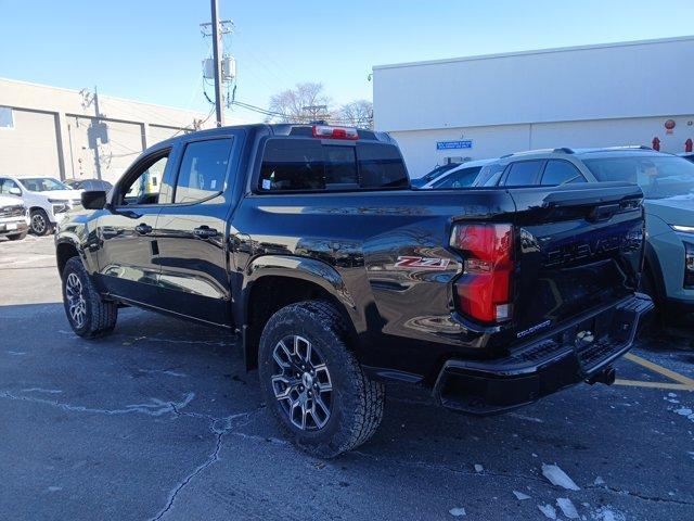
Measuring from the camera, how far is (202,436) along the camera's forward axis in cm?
366

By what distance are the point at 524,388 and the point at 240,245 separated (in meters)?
1.98

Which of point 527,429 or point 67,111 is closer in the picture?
point 527,429

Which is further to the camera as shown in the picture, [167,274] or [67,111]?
[67,111]

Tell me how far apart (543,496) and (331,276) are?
1.61 meters

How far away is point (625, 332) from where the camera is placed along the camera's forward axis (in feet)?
10.9

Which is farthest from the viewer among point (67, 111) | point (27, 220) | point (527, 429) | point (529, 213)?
point (67, 111)

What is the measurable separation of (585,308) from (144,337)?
4.62 metres

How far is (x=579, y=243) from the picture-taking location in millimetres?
2855

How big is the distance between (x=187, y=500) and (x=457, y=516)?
1416mm

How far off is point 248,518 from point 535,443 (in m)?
1.83

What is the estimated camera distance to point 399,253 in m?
2.70

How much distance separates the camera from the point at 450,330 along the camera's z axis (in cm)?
258

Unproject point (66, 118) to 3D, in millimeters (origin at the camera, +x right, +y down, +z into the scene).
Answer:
(-19479, -9834, 38406)

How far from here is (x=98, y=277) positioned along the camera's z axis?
5.39m

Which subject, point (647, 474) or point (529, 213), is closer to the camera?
point (529, 213)

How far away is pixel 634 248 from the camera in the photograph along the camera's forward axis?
11.1 feet

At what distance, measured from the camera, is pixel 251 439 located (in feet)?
11.9

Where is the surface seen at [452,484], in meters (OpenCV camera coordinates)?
(0.58, 1.24, 3.05)

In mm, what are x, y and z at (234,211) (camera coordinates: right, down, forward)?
(-750, -330, 3693)

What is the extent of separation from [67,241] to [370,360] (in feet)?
13.9

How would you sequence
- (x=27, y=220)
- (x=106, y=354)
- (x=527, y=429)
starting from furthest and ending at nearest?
(x=27, y=220) → (x=106, y=354) → (x=527, y=429)

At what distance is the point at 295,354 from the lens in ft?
11.1
